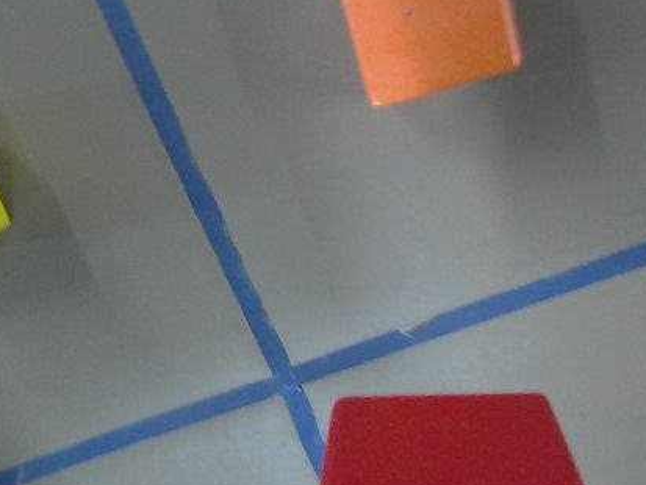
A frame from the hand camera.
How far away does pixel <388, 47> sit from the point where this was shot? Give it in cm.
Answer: ~23.1 cm
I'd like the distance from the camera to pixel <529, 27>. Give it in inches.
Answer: ~10.6 in
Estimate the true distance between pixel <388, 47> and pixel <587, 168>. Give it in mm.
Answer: ~101 mm
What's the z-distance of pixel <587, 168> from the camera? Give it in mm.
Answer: ~279 mm
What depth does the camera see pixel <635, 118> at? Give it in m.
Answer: ~0.272 m
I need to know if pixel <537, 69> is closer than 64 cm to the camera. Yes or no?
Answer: yes
